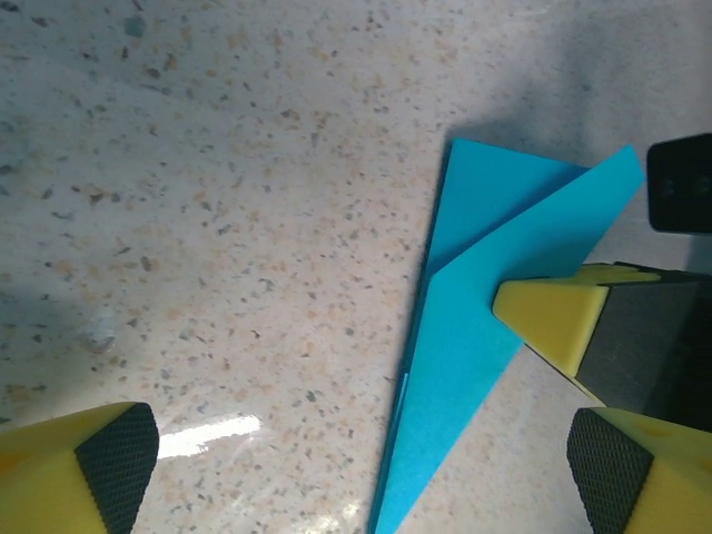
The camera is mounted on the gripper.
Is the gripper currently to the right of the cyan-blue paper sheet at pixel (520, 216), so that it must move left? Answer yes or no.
no
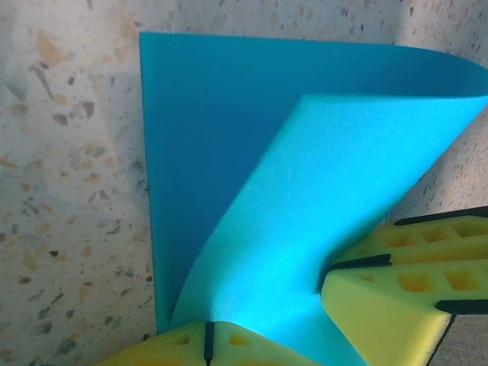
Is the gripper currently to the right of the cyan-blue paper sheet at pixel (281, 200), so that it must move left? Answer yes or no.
no
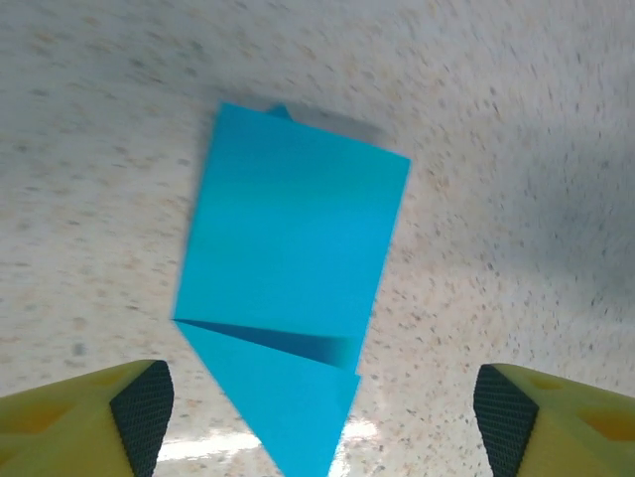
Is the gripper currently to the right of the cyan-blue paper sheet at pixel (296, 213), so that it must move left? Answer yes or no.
yes
